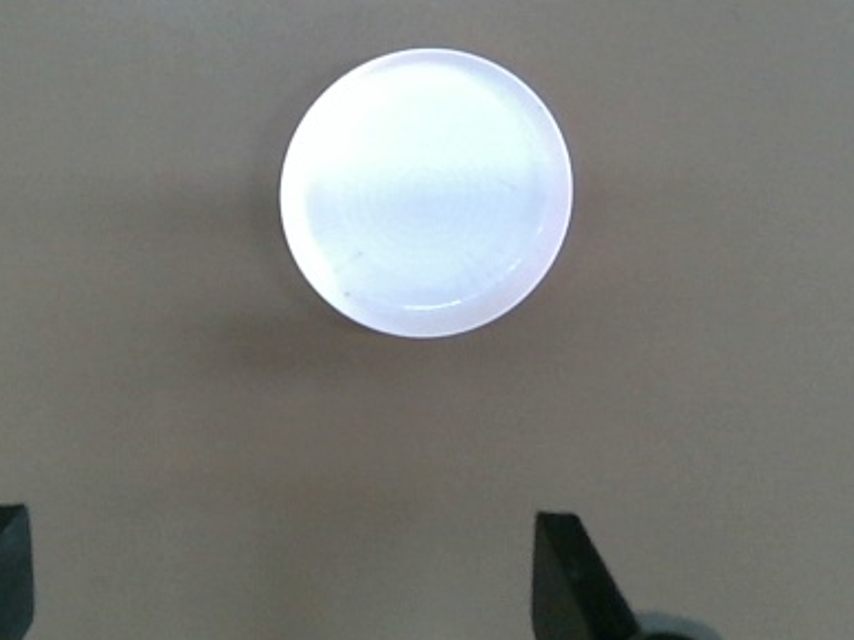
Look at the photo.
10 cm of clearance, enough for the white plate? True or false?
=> False
